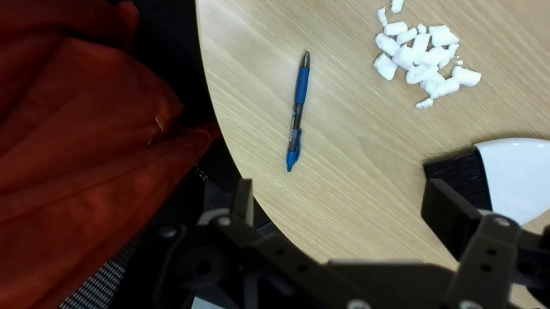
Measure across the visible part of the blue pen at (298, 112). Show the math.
True size ≈ 13.6 cm
Opposite edges: (291, 169), (307, 51)
Size in pixels = sqrt((307 - 291)^2 + (169 - 51)^2) = 119 px
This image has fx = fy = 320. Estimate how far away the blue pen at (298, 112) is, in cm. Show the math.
Distance = focal length * true size / size in pixels = 320 * 13.6 / 119 = 36.6 cm
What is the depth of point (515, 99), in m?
0.367
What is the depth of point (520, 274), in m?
0.114
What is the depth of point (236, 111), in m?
0.348
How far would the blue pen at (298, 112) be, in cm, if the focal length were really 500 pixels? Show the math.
Distance = focal length * true size / size in pixels = 500 * 13.6 / 119 = 57.1 cm
